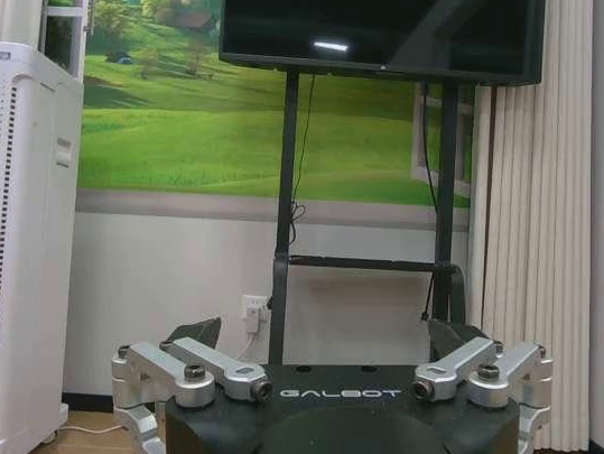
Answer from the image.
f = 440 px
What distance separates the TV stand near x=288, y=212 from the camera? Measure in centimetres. ~139.1cm
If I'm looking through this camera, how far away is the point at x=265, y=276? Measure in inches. ~59.3in
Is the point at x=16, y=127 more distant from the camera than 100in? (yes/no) no
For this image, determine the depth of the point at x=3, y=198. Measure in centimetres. ~100.6cm
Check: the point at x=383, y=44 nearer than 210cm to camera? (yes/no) yes
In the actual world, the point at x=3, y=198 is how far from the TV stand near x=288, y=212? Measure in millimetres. ~750mm
